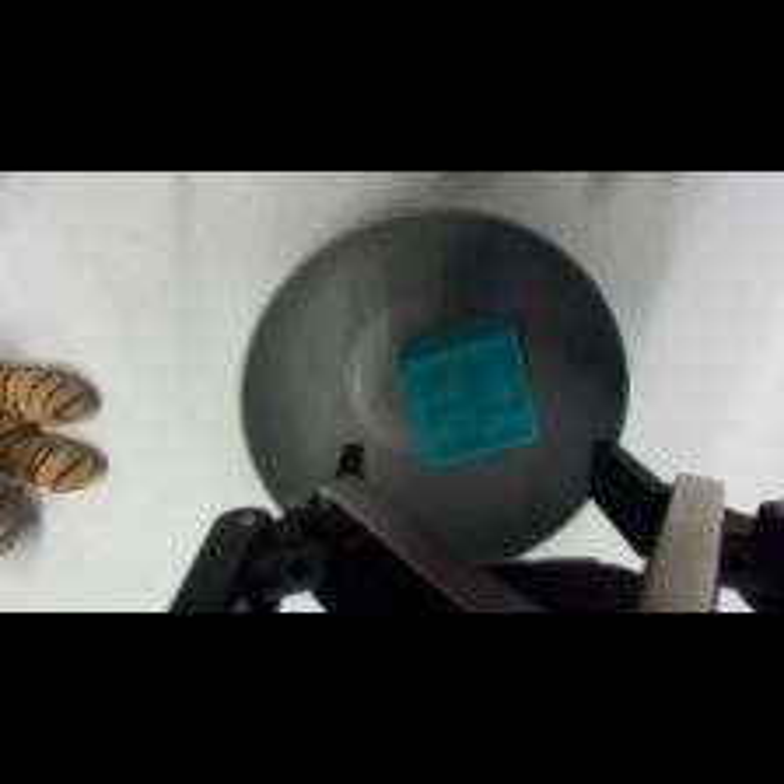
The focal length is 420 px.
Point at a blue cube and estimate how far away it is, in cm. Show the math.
Pixel: (467, 386)
Endpoints: (411, 405), (527, 377)
Span in pixels = √((527 - 411)² + (405 - 377)²) = 119 px
Actual span ≈ 5.3 cm
Distance from the camera = focal length × actual span / span in pixels = 420 × 5.3 / 119 = 18.7 cm
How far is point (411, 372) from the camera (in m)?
0.191
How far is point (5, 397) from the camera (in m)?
0.223
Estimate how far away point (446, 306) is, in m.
0.223
